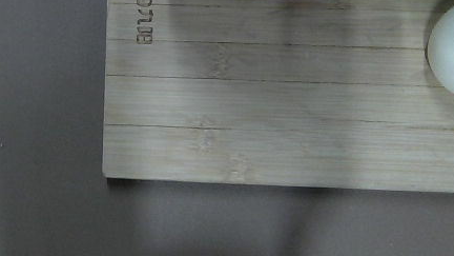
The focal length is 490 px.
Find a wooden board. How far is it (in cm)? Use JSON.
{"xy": [249, 90], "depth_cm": 30.1}
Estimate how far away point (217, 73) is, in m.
0.302
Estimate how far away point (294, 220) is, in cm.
31.5
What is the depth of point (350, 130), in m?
0.298
